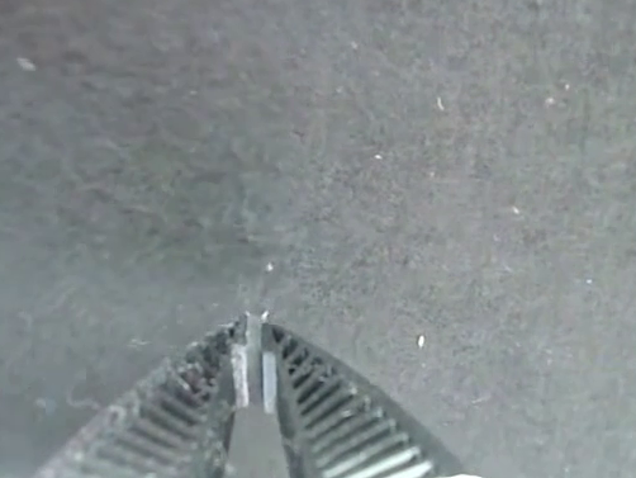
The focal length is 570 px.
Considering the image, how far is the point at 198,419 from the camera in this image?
9.1 centimetres

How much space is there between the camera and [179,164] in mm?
134

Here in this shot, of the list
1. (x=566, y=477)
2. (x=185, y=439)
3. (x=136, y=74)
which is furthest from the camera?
(x=566, y=477)

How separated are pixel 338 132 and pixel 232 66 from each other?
2.8cm

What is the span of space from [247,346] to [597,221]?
0.092 metres

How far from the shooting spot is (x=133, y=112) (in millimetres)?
130

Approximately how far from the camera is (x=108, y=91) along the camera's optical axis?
5.05 inches

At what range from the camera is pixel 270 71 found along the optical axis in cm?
12.8

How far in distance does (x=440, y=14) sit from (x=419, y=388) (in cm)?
9.5

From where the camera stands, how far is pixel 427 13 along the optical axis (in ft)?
0.412

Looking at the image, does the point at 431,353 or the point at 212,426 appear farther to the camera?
the point at 431,353

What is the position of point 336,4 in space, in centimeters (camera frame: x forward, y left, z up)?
(12.4, -0.4, 5.1)

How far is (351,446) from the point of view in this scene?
8.6cm

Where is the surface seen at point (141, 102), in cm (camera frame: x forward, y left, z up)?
(12.9, 4.0, 3.1)

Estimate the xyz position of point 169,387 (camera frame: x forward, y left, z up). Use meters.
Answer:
(0.096, 0.025, -0.025)

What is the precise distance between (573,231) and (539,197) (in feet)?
0.044

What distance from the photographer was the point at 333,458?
84mm

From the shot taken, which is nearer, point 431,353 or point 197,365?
point 197,365

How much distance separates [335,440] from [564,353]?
94mm

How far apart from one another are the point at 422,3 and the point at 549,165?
0.049 metres

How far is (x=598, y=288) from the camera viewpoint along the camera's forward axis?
150mm

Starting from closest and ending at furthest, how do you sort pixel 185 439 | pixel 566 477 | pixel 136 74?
pixel 185 439 → pixel 136 74 → pixel 566 477

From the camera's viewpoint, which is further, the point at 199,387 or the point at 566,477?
the point at 566,477
